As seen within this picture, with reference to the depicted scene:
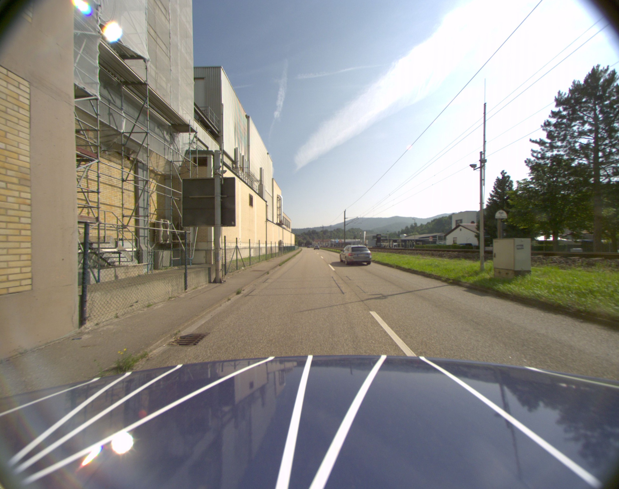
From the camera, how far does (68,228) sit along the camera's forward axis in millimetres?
3570

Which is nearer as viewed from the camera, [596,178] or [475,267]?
[475,267]

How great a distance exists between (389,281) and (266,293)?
209 inches

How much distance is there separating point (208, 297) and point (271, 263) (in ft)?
38.4

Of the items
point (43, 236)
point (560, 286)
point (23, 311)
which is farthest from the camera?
point (560, 286)

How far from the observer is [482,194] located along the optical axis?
8.44m

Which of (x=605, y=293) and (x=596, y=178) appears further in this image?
(x=596, y=178)

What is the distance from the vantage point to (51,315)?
3.34 meters

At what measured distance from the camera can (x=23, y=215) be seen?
119 inches

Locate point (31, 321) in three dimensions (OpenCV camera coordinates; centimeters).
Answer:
(-397, 105, 310)

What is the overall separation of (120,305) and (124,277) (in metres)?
5.90

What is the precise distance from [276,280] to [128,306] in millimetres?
6156

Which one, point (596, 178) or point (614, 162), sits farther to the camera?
point (596, 178)

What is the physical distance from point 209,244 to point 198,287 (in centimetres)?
661

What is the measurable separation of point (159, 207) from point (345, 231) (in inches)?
1735

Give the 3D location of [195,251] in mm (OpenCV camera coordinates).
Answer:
(-7267, 295, 13704)

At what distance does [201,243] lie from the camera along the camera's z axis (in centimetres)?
1367

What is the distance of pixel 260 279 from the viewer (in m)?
10.5

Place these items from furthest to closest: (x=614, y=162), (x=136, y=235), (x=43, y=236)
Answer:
(x=614, y=162) > (x=136, y=235) > (x=43, y=236)

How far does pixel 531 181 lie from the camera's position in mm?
26318

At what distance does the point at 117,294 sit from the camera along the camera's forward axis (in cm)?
454

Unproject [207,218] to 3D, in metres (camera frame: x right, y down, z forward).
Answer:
(-4.19, -1.15, 8.80)

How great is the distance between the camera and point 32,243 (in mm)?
3105
